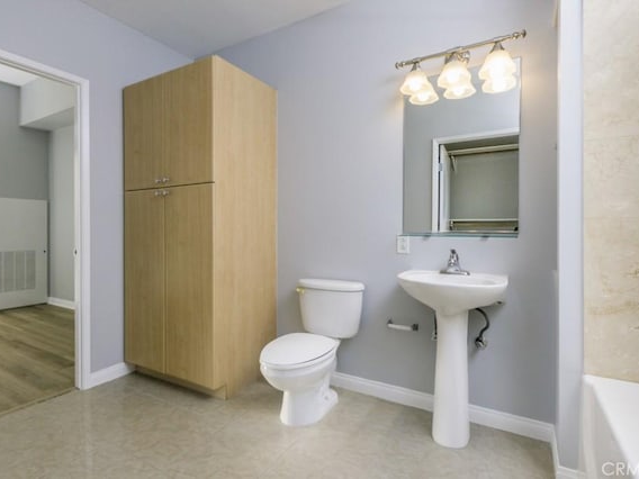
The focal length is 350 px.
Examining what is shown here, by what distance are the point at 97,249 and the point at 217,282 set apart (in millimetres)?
955

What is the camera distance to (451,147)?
2.02m

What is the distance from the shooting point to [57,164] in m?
4.82

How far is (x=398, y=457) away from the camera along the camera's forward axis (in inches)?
65.5

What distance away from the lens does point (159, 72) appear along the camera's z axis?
276 cm

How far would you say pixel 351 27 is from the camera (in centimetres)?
229

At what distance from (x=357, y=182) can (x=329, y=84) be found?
70 cm

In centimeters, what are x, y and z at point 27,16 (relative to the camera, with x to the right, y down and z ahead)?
(-169, -130, 203)

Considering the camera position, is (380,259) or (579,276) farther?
(380,259)

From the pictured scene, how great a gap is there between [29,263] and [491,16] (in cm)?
574

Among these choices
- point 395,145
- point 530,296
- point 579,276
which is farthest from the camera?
point 395,145

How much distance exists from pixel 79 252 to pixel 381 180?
2.02 metres

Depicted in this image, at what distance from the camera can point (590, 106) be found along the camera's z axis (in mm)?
1398

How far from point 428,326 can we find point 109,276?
2154 millimetres

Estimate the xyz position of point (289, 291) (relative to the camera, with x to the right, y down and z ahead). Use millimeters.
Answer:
(-219, 381, 2579)

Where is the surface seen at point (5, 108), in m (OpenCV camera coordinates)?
(-3.95, -1.65, 4.38)

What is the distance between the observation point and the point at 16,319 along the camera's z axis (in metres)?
4.00

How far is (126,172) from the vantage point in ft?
8.21

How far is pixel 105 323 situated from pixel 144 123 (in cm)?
140

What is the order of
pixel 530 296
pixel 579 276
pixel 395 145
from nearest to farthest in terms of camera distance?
pixel 579 276, pixel 530 296, pixel 395 145

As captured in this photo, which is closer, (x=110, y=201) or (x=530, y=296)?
(x=530, y=296)

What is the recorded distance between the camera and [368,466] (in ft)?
5.25
